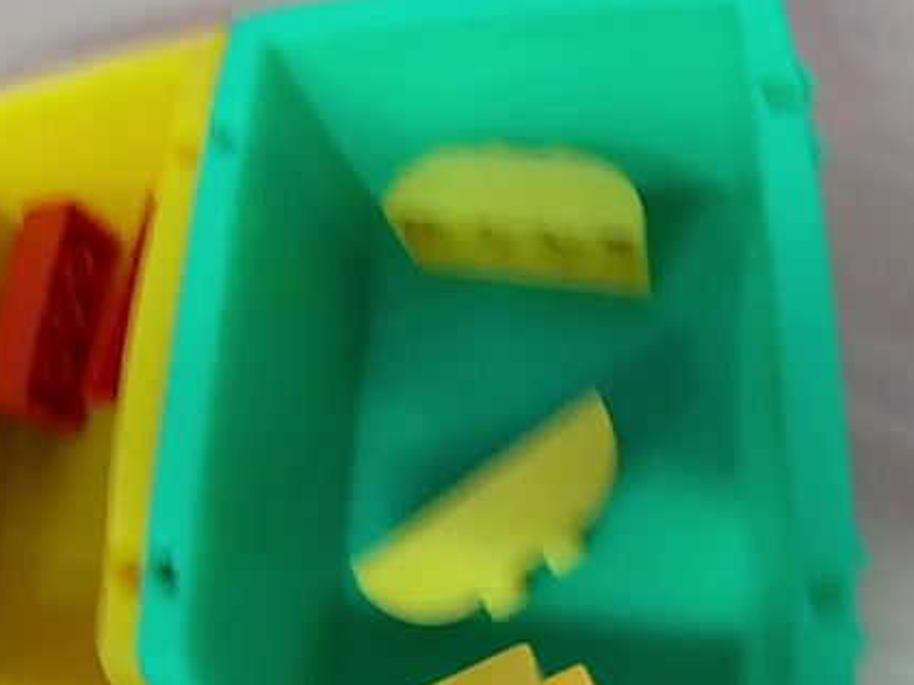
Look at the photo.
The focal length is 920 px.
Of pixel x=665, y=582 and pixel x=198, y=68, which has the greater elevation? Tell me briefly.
Of pixel x=665, y=582 and pixel x=198, y=68, pixel x=198, y=68 is higher.
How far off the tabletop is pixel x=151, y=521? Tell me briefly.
Measured up from the tabletop, pixel x=151, y=521 is at 80 millimetres.
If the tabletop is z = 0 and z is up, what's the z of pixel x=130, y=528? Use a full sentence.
Relative to the tabletop, the height of pixel x=130, y=528 is 79 millimetres.
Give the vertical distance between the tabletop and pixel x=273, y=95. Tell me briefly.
Pixel x=273, y=95 is 72 millimetres above the tabletop.
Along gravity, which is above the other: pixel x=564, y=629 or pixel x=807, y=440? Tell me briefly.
The one that's higher is pixel x=807, y=440.
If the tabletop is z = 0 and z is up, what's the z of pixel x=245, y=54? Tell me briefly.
Measured up from the tabletop, pixel x=245, y=54 is at 79 millimetres.
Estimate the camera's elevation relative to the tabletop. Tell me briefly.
The camera is 218 millimetres above the tabletop.
